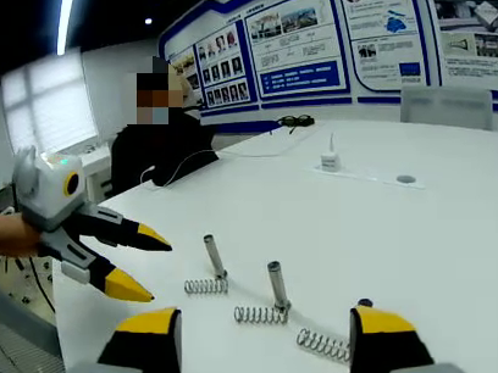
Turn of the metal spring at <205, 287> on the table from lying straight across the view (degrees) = 2
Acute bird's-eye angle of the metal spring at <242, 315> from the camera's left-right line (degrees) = 13
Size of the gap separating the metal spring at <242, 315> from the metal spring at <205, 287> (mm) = 40
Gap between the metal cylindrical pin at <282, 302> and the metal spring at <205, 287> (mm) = 67
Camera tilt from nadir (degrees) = 69
